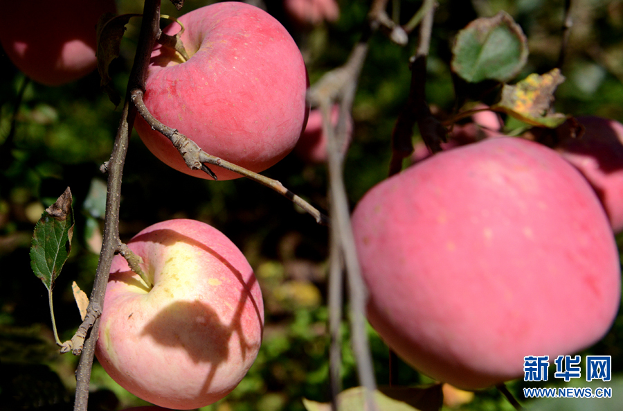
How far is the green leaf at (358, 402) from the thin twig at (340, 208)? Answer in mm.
About 107 mm, straight-line.
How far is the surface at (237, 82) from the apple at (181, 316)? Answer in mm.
About 113 mm, straight-line.
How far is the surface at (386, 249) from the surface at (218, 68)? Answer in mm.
About 118 mm, straight-line.
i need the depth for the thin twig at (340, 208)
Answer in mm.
Around 198 mm.
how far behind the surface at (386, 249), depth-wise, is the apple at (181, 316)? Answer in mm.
40 mm behind.
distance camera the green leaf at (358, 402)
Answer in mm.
Somewhere near 265 mm.
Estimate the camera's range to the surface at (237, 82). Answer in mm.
It's roughly 289 mm from the lens.
